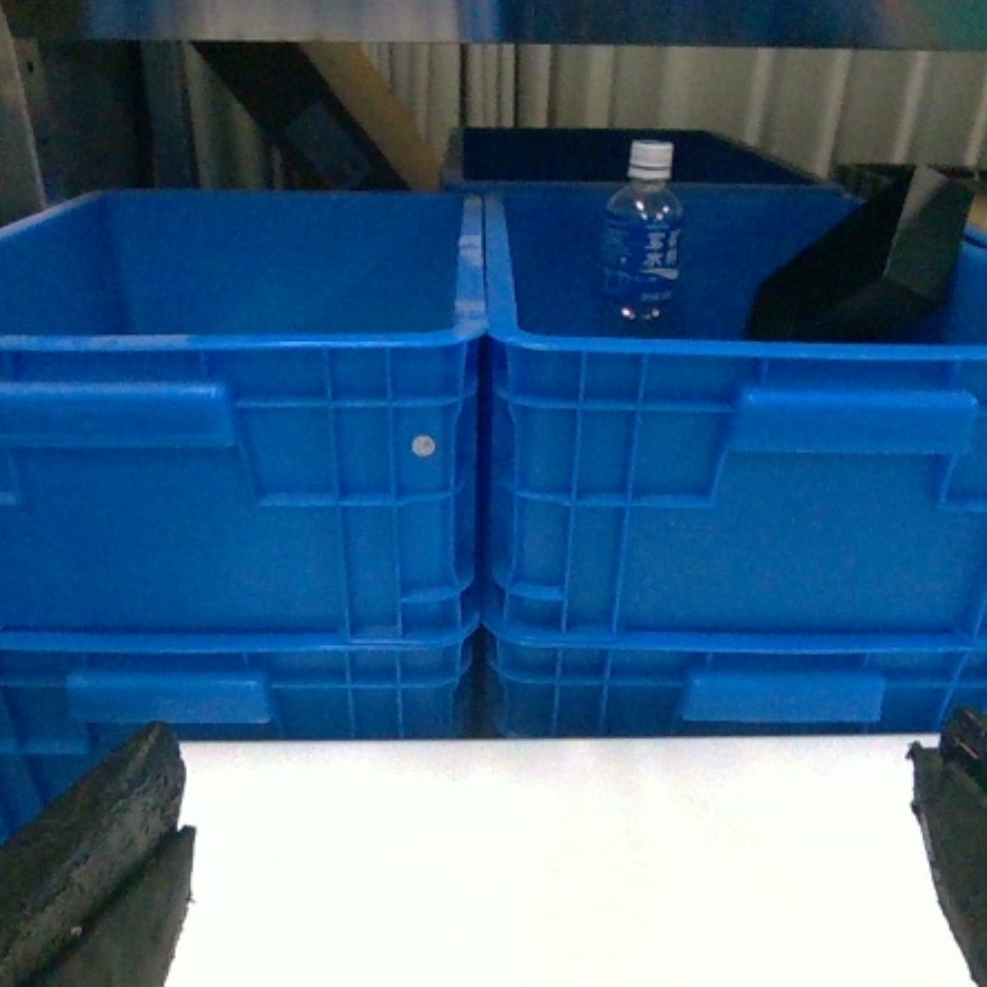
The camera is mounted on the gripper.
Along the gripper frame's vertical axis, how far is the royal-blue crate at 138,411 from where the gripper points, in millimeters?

down 66 mm

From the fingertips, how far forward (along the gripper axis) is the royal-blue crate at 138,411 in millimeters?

273 mm

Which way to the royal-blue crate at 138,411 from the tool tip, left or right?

left

